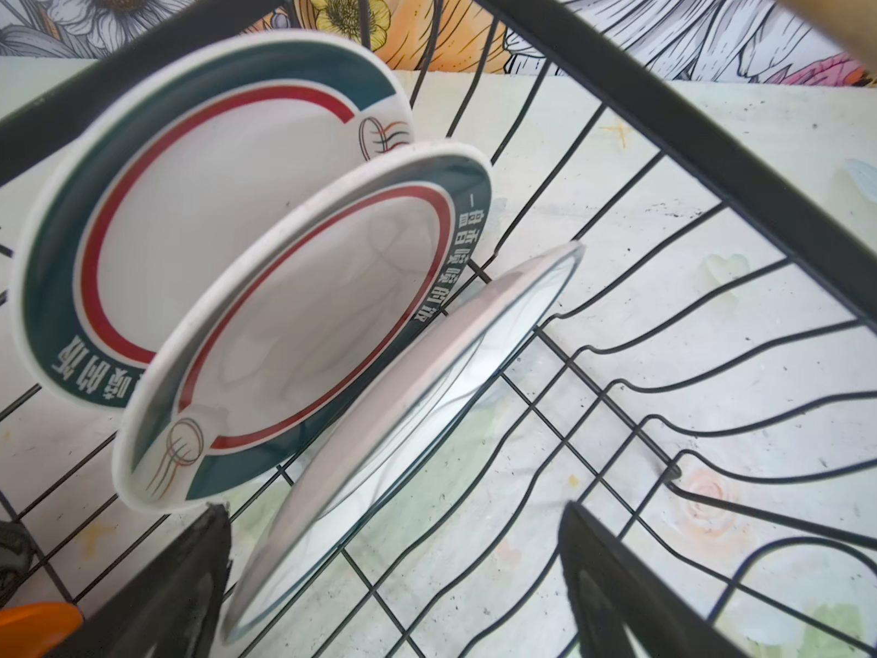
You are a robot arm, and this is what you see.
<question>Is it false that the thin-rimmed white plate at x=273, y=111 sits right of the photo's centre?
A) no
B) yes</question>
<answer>B</answer>
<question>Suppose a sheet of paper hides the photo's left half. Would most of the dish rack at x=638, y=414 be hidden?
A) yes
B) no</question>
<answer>B</answer>
